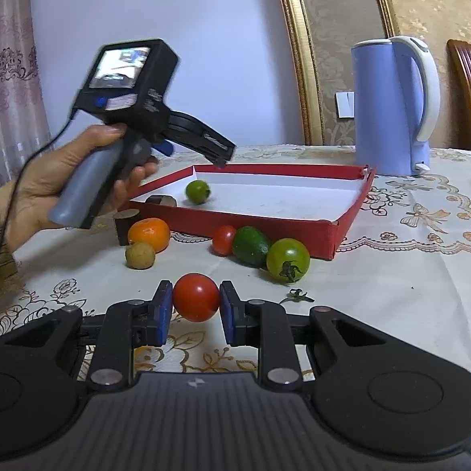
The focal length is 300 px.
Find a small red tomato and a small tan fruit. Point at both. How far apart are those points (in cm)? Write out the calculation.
Small red tomato: at (224, 240), depth: about 27.8 cm
Small tan fruit: at (139, 255), depth: about 27.7 cm
Offset across the image: about 8.0 cm
Depth offset = 27.8 - 27.7 = 0.1 cm
Straight-line distance = sqrt(offset across the image^2 + depth offset^2) = sqrt(8.0^2 + 0.1^2) = 8.0 cm
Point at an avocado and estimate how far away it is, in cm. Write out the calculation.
Location: (251, 247)
Opposite edges: (246, 265), (254, 227)
Size in pixels = sqrt((254 - 246)^2 + (265 - 227)^2) = 39 px
True size: about 3.4 cm
Depth = focal length * true size / size in pixels = 300 * 3.4 / 39 = 26.2 cm
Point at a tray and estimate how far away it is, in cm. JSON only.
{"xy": [340, 236], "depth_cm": 24.2}
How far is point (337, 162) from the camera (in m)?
0.54
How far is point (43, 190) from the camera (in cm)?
22.4
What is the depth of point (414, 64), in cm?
34.2
